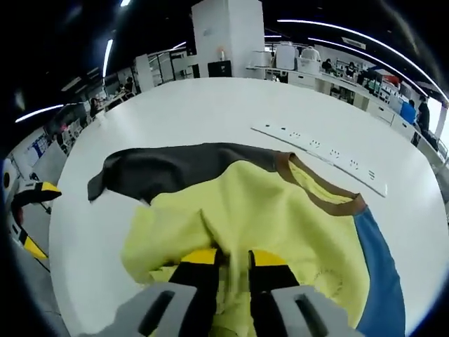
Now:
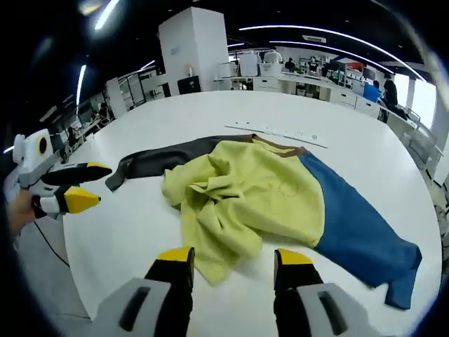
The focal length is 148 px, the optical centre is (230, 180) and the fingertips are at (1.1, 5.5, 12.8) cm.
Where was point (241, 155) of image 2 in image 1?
[267, 207]
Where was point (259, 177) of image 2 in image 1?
[289, 260]
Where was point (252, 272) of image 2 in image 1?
out of view
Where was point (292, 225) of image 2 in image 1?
out of view
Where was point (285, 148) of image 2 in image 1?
[337, 193]
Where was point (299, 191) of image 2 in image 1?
[340, 295]
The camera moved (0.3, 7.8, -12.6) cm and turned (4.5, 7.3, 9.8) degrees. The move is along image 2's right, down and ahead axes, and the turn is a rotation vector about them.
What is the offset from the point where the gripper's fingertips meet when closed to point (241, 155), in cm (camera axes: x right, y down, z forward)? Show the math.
Match in image 1: (267, 207)
Lens distortion: small
Corrected for the turn = (267, 207) rotated by (-4.5, -7.3, -9.8) degrees = (253, 213)
Shift in y = 213 − 155 = 58 px
Pixels from centre = 213 − 180 = 33 px
Depth = (focal length × move down − pixels from centre × move ahead) / shift = (148 × 7.8 − 33 × (-12.6)) / 58 = (1154.4 − (-415.8)) / 58 = 1570.2 / 58 = 27.1 cm
Right of the camera = (x − centre x) × depth / focal length = (241 − 230) × 27.1 / 148 = 2.0 cm
Down from the camera = (y − centre y) × depth / focal length = (155 − 180) × 27.1 / 148 = -4.6 cm
Offset = (right, down, depth) − fingertips = (2.0, -4.6, 27.1) − (1.1, 5.5, 12.8) = (0.9, -10.1, 14.3) cm
Would closing now pinch that exact spot? no
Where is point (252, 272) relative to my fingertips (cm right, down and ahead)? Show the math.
Match in image 1: out of view, so can't triangulate
Depth ≈ 14.2 cm
Right of the camera ≈ 2.5 cm
Down from the camera ≈ 10.2 cm
Offset = (right, down, depth) − fingertips = (2.5, 10.2, 14.2) − (1.1, 5.5, 12.8) = (1.4, 4.7, 1.4) cm
Would closing now pinch that exact spot? no
